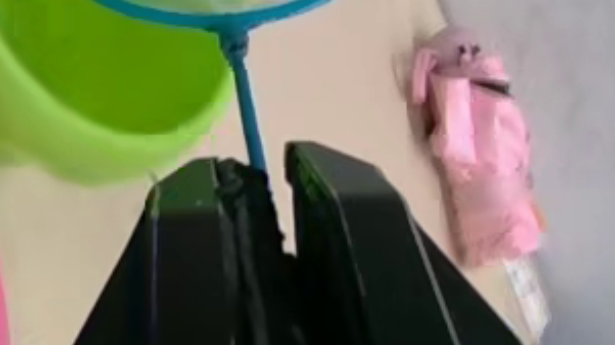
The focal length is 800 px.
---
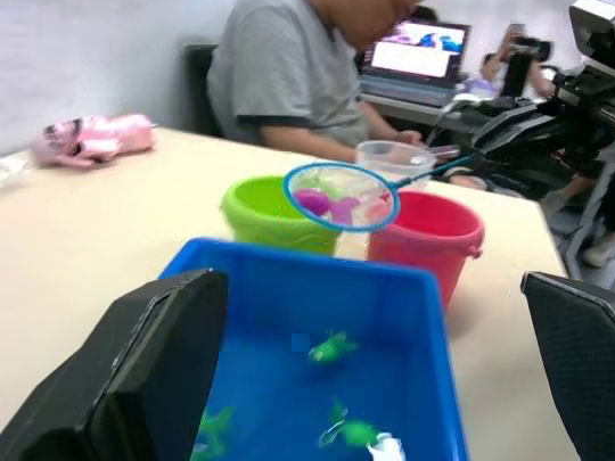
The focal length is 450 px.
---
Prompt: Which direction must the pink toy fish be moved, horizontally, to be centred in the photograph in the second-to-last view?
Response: Left

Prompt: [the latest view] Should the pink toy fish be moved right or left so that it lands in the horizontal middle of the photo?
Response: Right

